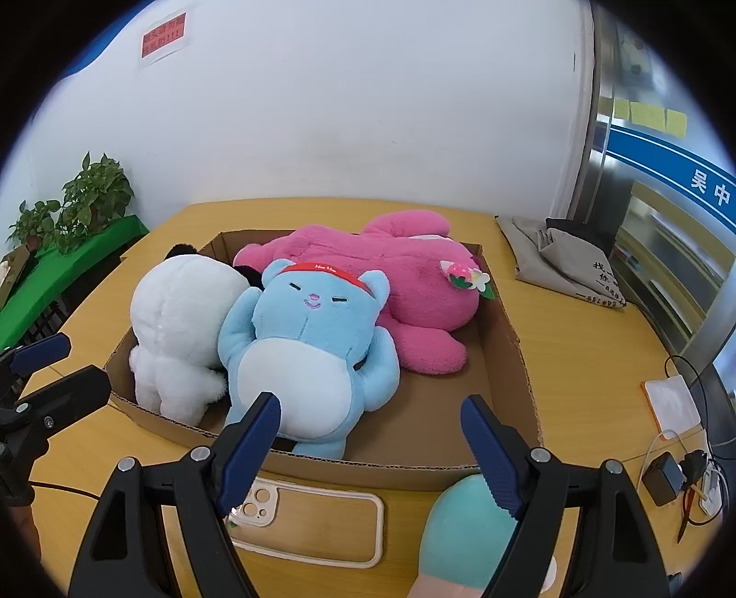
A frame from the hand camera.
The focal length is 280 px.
* **the spot at pixel [160, 261] distance from lens:** 51.8cm.
* **distance between the spot at pixel [143, 183] and the spot at pixel [366, 93]:** 91.4cm.
* **real distance the spot at pixel [160, 261] to the spot at pixel [457, 196]:** 82.8cm.
* **the spot at pixel [457, 196] depth from viewpoint:** 77.4cm.
